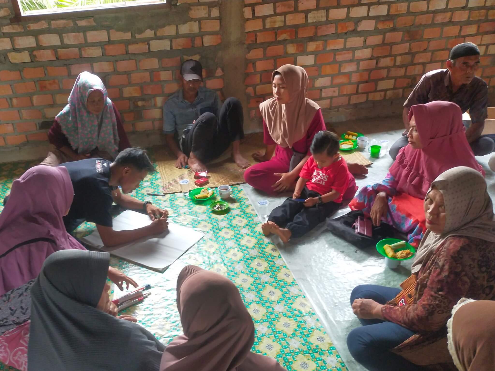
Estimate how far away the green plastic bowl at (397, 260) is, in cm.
253.5
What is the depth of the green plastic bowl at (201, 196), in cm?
336.7
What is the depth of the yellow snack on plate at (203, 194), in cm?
335.0
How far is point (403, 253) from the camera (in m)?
2.492
